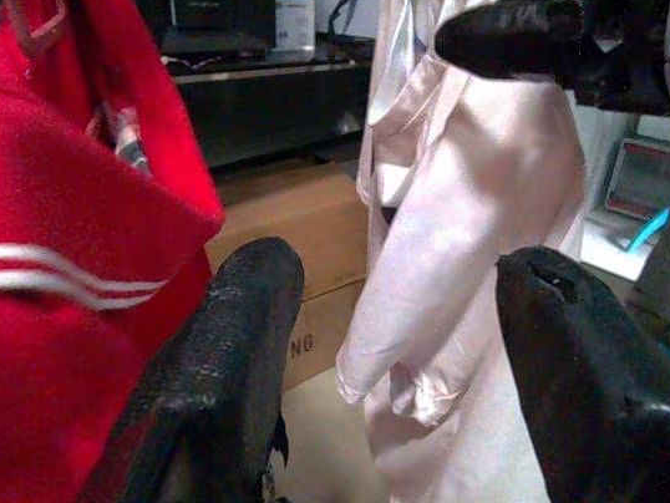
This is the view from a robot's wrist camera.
how far is point <211, 308> from point <239, 477> in real life
Answer in mm. Roughly is fine. Just the number. 22
Which object, point <495, 67> or point <239, 477>, has more distance to the camera? point <495, 67>
does point <426, 260> sit further than 240 millimetres away from the lens
Yes or no? Yes
In terms of depth, which comes first from the camera: point <211, 308> or point <575, 218>? point <211, 308>
